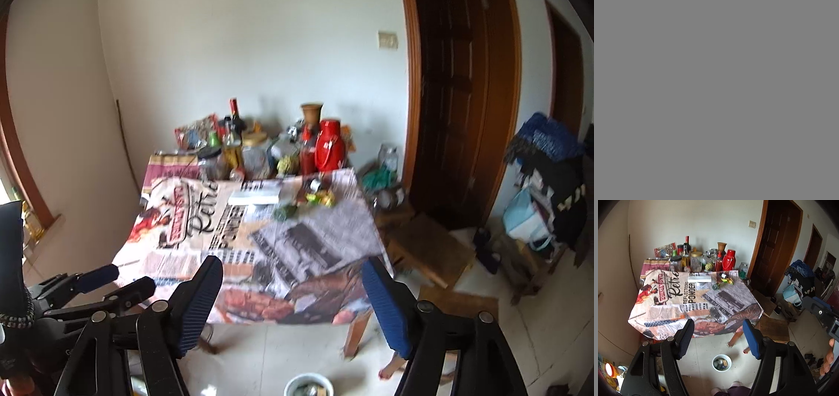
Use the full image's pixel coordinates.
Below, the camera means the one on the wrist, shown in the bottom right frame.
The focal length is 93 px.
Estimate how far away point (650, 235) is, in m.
0.60
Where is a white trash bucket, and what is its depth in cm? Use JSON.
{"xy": [721, 362], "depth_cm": 78.0}
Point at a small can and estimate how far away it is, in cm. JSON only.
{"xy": [715, 287], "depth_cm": 54.7}
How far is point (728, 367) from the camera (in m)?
0.67
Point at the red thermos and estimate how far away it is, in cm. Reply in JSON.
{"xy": [728, 262], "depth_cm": 69.1}
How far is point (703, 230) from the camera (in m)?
0.75
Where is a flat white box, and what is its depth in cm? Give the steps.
Pixel: (699, 278)
Endpoints: (687, 279), (711, 279)
Apparent size = 711 - 687 = 24 px
Physical size ≈ 15.5 cm
Depth = focal length · physical size / apparent size = 93 · 15.5 / 24 = 60.1 cm
